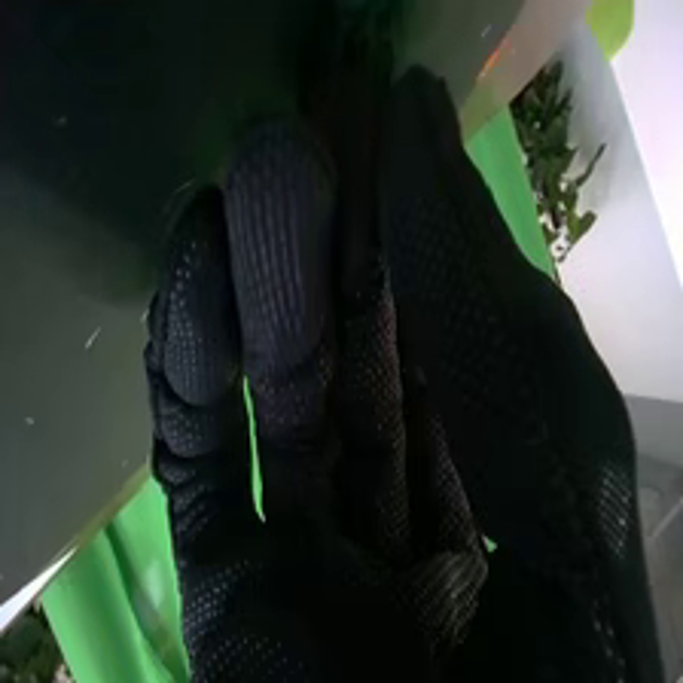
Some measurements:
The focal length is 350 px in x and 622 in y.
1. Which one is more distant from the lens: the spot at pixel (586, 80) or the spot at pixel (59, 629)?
Between the spot at pixel (586, 80) and the spot at pixel (59, 629), the one lying at greater depth is the spot at pixel (586, 80).
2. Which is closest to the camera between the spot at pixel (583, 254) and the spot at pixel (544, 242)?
Depth-wise, of the spot at pixel (583, 254) and the spot at pixel (544, 242), the nearer is the spot at pixel (544, 242).
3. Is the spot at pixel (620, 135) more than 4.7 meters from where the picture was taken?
no
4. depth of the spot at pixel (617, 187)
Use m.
Along the camera's viewing axis, the spot at pixel (617, 187) is 2.48 meters out.
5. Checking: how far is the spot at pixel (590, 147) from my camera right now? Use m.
From the viewpoint of this photo, the spot at pixel (590, 147) is 2.53 meters away.
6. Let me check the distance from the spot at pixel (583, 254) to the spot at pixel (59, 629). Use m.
Straight-line distance, the spot at pixel (583, 254) to the spot at pixel (59, 629): 3.48 meters.
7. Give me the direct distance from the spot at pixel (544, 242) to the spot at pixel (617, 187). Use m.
The 3D distance between the spot at pixel (544, 242) and the spot at pixel (617, 187) comes to 1.75 meters.
